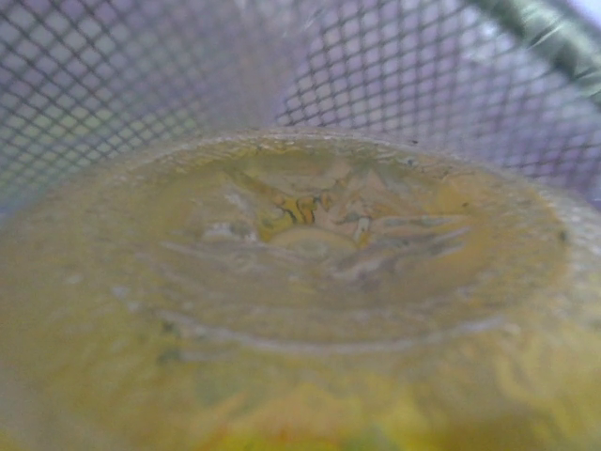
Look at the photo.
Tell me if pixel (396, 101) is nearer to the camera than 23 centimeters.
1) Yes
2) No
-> 2)
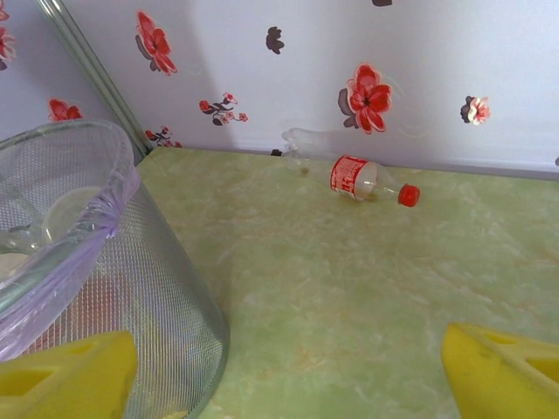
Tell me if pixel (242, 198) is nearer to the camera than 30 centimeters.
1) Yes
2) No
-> 2)
